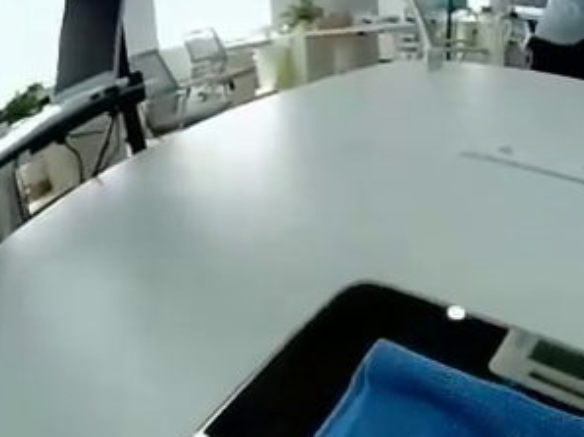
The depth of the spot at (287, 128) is 54.1 centimeters.
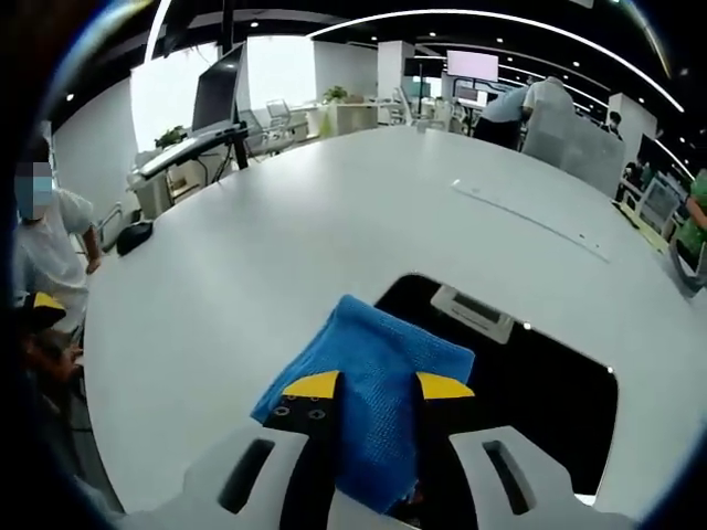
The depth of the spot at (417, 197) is 31.6 centimeters.
